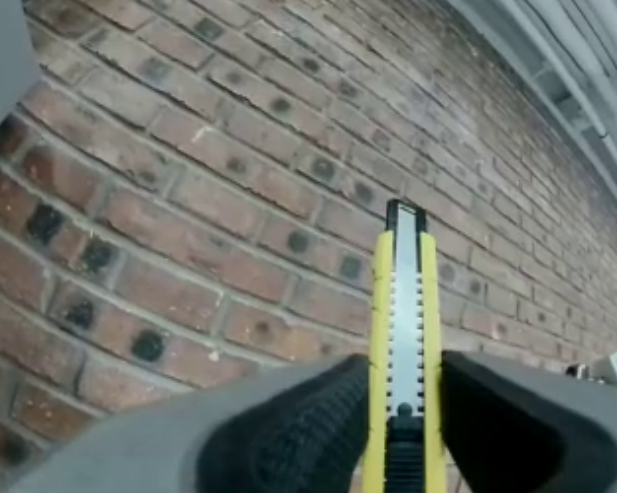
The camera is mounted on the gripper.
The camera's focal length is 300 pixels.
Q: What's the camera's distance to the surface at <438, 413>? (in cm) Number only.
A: 10.2
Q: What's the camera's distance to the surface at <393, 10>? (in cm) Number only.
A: 61.8
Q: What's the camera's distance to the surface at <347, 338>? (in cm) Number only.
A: 40.3
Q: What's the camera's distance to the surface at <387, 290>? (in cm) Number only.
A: 12.4
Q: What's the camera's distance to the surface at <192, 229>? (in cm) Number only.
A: 36.7
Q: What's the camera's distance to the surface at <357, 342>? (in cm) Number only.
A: 40.6
